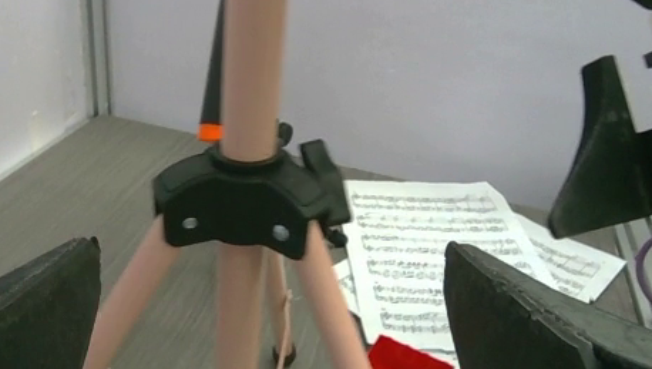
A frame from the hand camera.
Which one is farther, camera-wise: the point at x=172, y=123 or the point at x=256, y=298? Of the point at x=172, y=123 and the point at x=256, y=298, the camera is farther from the point at x=172, y=123.
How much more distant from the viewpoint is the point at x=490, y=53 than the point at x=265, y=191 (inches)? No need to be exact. The point at x=490, y=53 is farther from the camera than the point at x=265, y=191 by 22 inches.
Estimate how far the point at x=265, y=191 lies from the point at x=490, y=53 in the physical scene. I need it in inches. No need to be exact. The actual distance between the point at x=490, y=53 and the point at x=265, y=191 is close to 24 inches.
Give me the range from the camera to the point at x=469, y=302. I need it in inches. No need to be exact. The point at x=469, y=302 lies at roughly 5 inches from the camera.
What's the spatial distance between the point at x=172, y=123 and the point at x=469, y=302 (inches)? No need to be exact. The direct distance between the point at x=172, y=123 and the point at x=469, y=302 works out to 33 inches.
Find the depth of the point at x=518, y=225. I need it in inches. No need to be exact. Looking through the camera, the point at x=518, y=225 is about 29 inches away.
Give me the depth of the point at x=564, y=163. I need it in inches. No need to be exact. The point at x=564, y=163 sits 32 inches from the camera.
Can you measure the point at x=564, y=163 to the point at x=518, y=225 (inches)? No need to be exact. Between the point at x=564, y=163 and the point at x=518, y=225, the distance is 5 inches.
